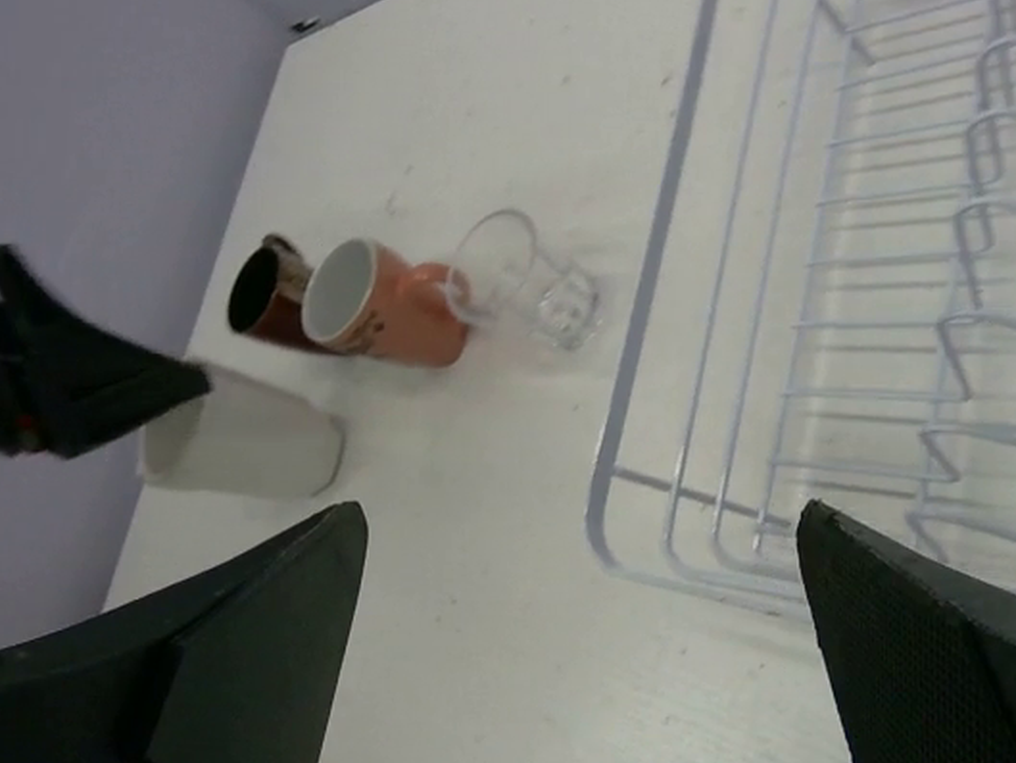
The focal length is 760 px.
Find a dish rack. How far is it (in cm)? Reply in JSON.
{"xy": [917, 321], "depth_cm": 31.3}
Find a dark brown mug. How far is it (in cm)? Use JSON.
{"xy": [271, 283], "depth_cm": 53.1}
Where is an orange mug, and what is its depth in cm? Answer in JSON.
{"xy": [369, 304], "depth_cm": 42.5}
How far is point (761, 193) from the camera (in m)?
0.383
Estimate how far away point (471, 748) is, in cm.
40.0
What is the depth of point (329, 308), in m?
0.464
